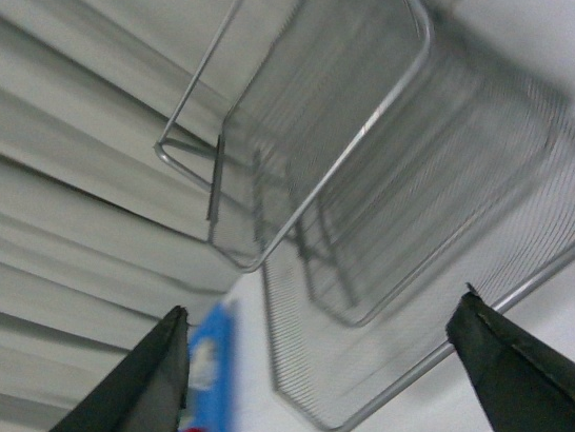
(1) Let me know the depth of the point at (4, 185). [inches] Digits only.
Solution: 23.9
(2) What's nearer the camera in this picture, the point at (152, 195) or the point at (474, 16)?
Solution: point at (474, 16)
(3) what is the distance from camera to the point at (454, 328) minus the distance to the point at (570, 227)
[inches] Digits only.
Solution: -4.0
